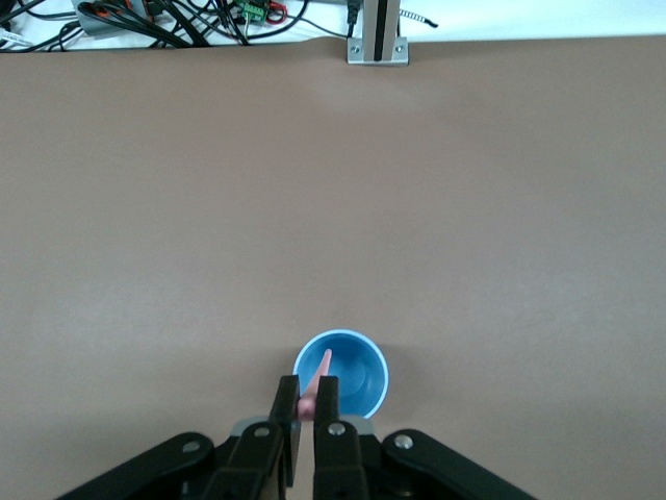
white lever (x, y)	Not visible
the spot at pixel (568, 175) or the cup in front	The cup
